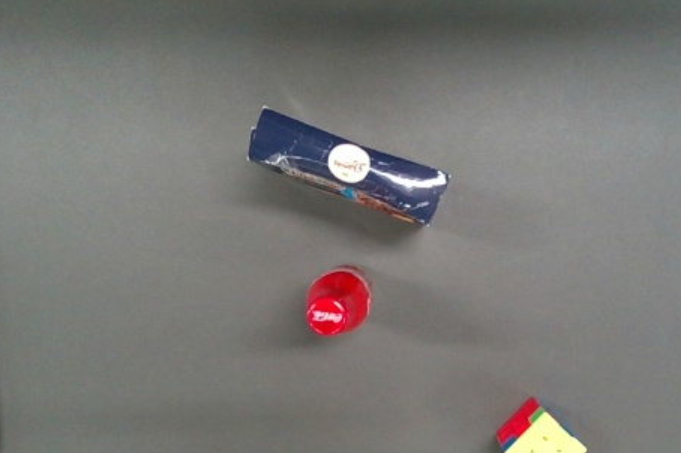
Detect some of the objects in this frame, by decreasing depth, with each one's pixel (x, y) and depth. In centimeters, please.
1. dark blue box: [404, 189]; 44.8 cm
2. red bottle: [338, 302]; 40.9 cm

